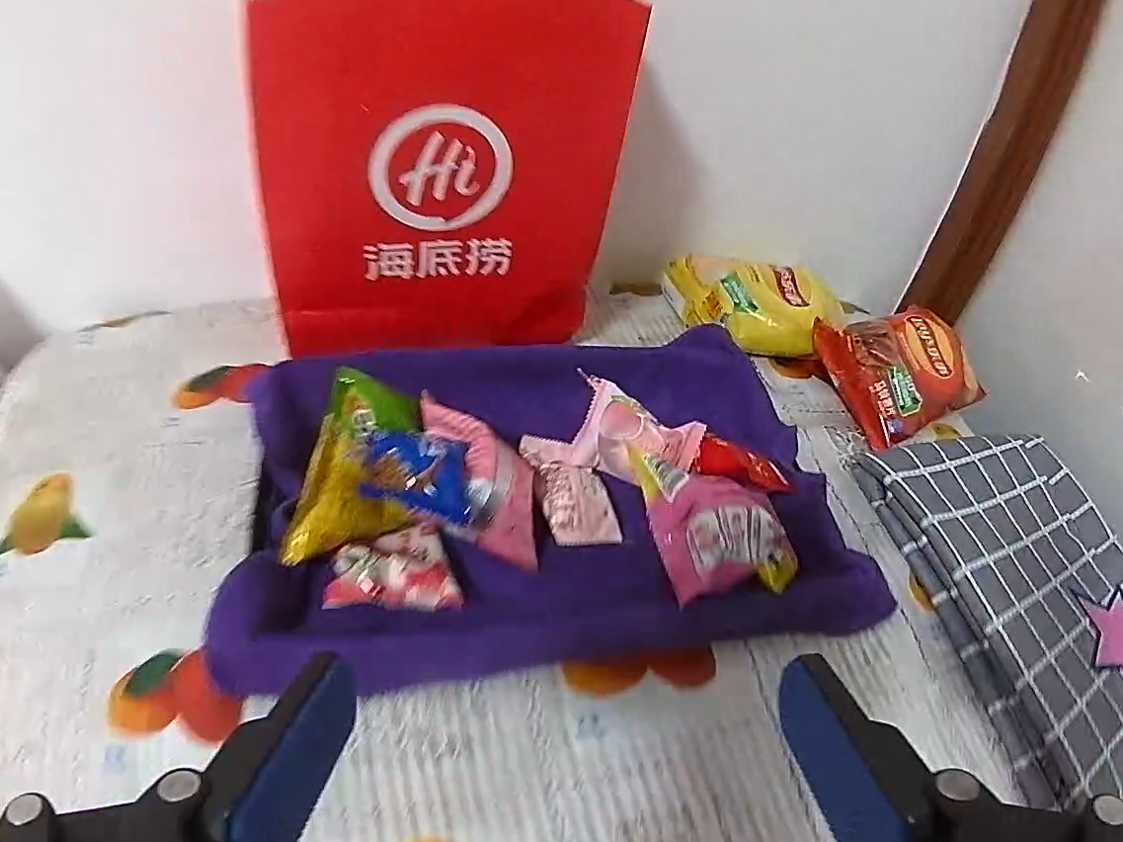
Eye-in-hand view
how wide would u say the blue snack packet near <410, 467> is 2.0in
What's the straight distance from the purple towel near <569, 620> over to the yellow packet near <766, 307>? 13.5in
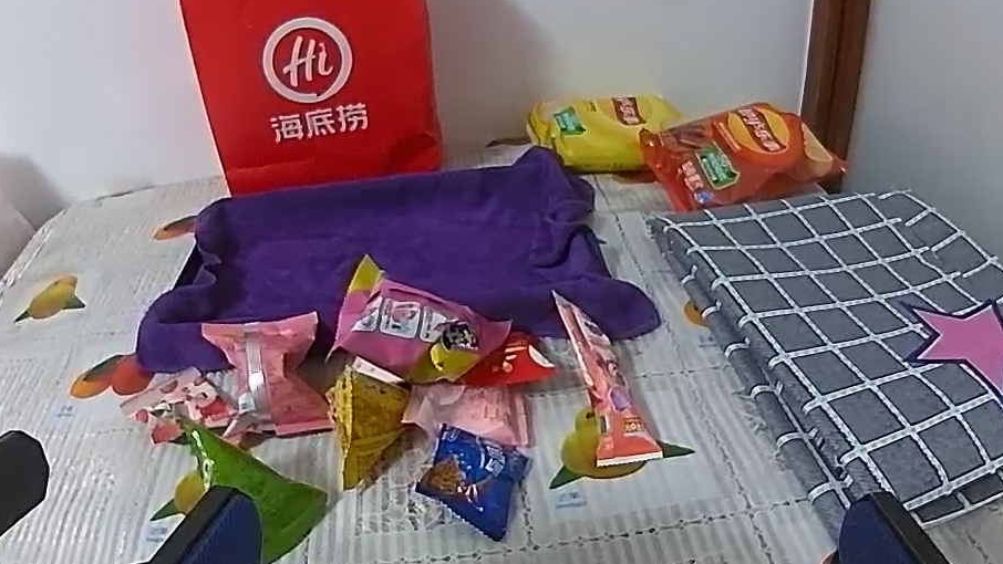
What's the straight distance from the purple towel near <504, 237> over to the blue snack packet near <473, 476>? 10.8in
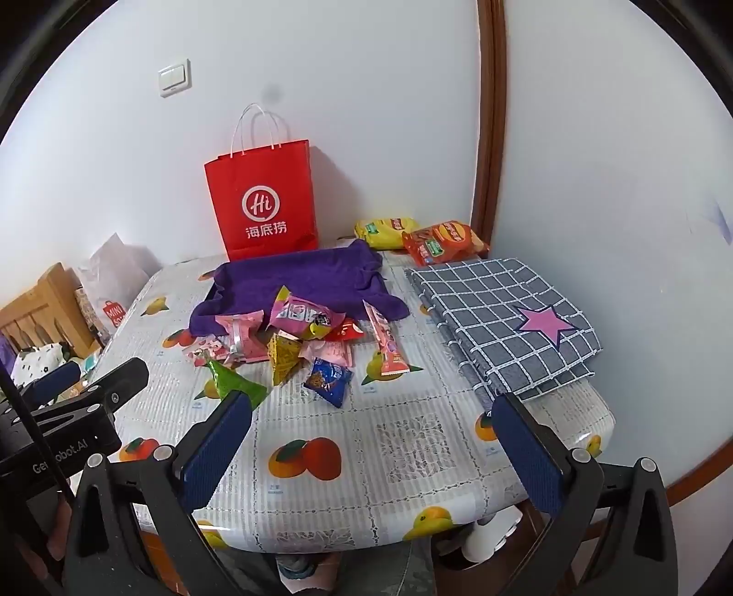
What's the straight distance from the pink star near <543, 321> over to the purple towel near <334, 278>? 16.0in
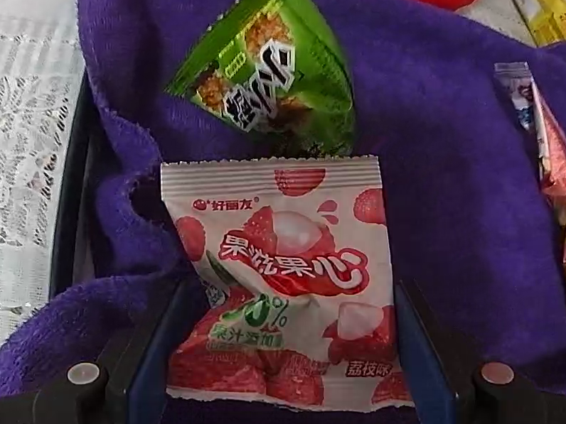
What's the straight distance from the green snack packet near <267, 69> over to the pink snack packet near <282, 240>? 2.5in
